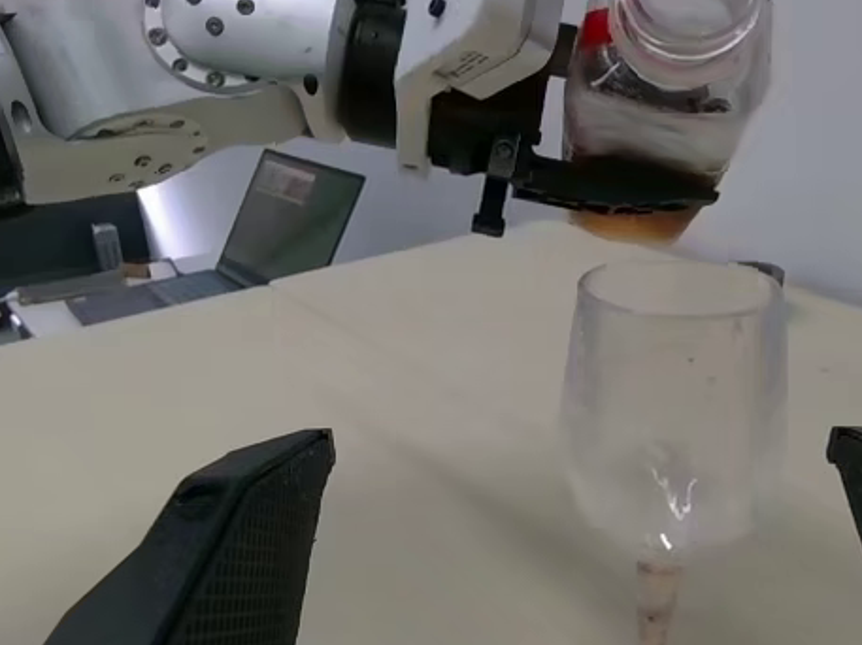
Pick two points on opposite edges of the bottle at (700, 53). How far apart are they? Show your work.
True size ≈ 5.9 cm
Opposite edges: (580, 31), (769, 66)
Apparent size = √((769 - 580)² + (66 - 31)²) = 192 px
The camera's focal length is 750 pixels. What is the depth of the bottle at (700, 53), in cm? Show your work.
Distance from the camera = focal length · true size / apparent size = 750 · 5.9 / 192 = 23.0 cm
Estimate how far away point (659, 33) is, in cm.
21.3
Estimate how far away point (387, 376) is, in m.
0.568
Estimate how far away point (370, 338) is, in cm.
63.7
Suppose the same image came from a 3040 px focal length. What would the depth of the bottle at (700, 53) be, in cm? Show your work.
Distance from the camera = focal length · true size / apparent size = 3040 · 5.9 / 192 = 93.4 cm
